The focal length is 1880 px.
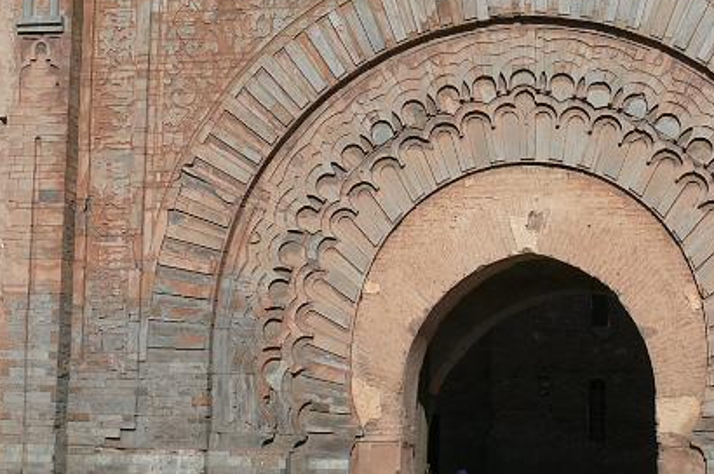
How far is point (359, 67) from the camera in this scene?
14.5 meters

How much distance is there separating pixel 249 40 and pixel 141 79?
0.92 m

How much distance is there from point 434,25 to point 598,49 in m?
1.27

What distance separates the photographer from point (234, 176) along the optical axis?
48.0 ft

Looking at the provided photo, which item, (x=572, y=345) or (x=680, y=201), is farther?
(x=572, y=345)

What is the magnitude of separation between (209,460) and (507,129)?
11.2 feet

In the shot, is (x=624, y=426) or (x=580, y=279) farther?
(x=624, y=426)

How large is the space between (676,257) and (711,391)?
39.7 inches

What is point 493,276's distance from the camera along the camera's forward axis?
14.8 m

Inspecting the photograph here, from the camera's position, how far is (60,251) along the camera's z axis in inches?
577

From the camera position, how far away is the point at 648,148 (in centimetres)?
1384

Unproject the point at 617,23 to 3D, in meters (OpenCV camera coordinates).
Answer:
(1.94, -1.59, 13.95)

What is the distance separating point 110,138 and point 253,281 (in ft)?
5.38

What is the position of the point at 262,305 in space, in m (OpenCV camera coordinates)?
(-0.73, 0.53, 14.52)

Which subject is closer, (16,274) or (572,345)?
(16,274)

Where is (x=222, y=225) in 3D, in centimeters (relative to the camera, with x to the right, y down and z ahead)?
(-105, -9, 1464)

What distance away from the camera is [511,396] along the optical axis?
25.2 meters

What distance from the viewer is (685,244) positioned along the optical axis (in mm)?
13660

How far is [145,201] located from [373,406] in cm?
243

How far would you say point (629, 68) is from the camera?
14.0m

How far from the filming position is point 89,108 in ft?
49.3
